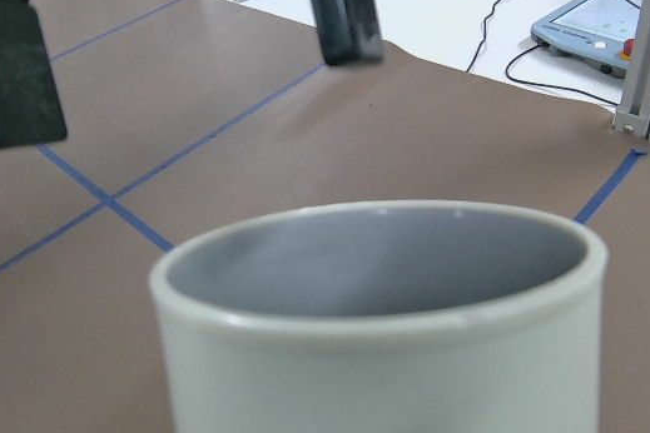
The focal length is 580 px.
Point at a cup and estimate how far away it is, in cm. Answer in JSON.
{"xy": [368, 353], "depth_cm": 9.2}
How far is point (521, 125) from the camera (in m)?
0.60
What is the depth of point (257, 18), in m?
0.91
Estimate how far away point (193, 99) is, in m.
0.75
